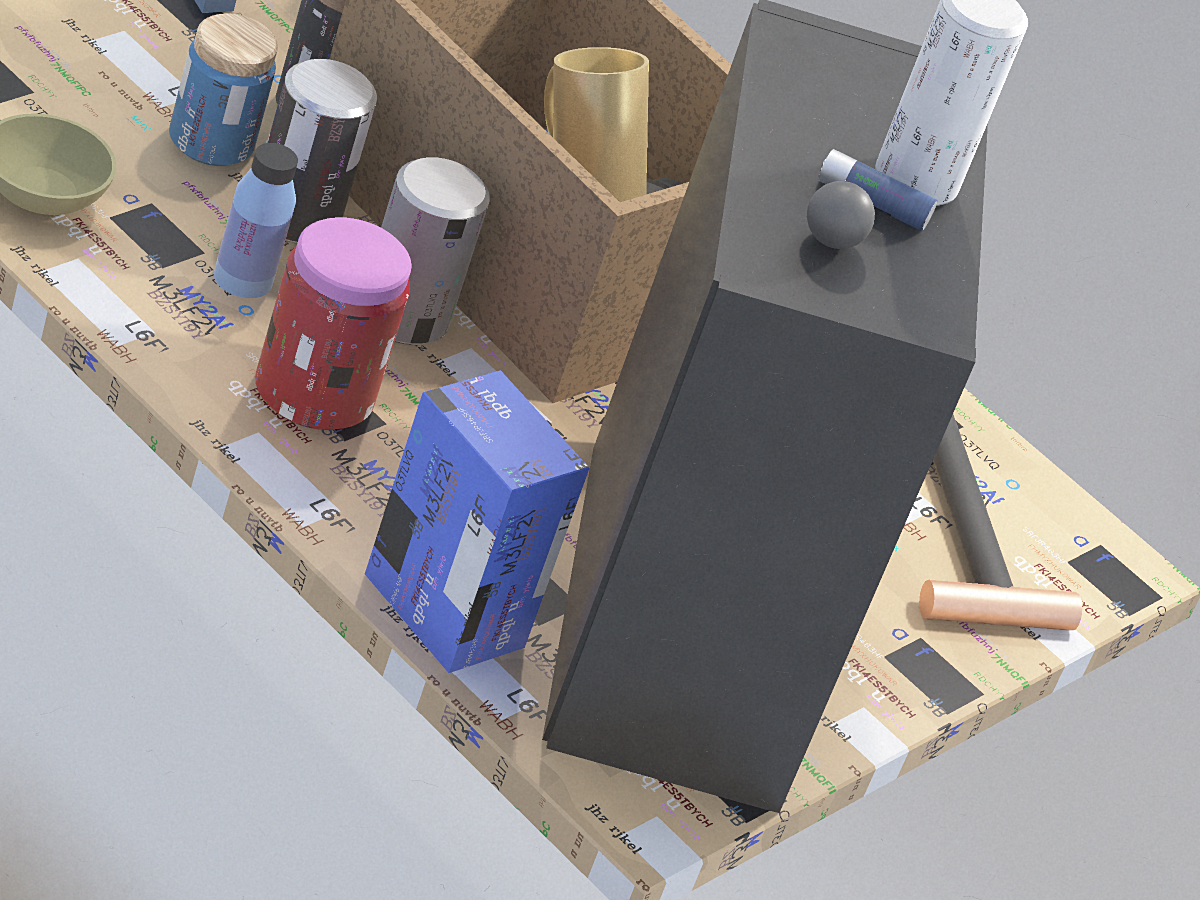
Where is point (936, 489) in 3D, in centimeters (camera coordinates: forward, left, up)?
(280.0, -23.9, -2.8)

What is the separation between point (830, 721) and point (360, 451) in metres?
0.368

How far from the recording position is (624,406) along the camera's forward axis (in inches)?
101.85

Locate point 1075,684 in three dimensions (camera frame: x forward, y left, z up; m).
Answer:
(3.690, -0.446, -0.220)

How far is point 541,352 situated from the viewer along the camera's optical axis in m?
2.750

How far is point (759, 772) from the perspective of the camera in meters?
2.488

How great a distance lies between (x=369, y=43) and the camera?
280.6cm

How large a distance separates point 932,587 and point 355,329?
43.1 cm

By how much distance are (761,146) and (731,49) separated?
1983 millimetres

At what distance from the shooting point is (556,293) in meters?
2.721

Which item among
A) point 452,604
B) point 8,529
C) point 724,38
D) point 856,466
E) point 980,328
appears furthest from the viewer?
point 724,38

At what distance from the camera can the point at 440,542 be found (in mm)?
2493

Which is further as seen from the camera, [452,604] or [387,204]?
[387,204]

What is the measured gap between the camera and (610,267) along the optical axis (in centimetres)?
268.7

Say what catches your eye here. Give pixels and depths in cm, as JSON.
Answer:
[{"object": "mug", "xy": [602, 115], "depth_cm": 272.9}, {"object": "bowl", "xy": [52, 164], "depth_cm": 279.5}]

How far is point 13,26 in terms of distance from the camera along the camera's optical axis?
9.566ft

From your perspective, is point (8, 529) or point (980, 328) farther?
point (980, 328)

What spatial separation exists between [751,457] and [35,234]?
2.141 ft
